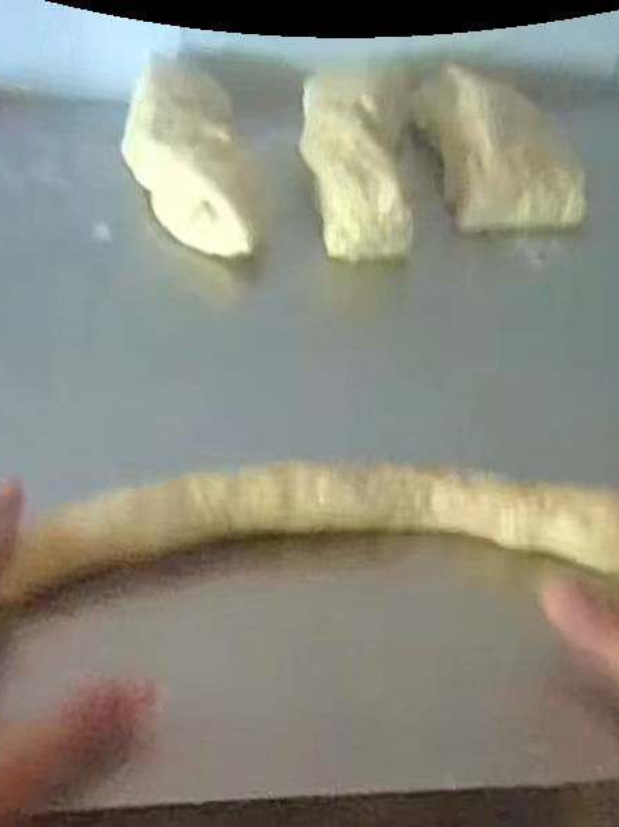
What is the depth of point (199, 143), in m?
0.67
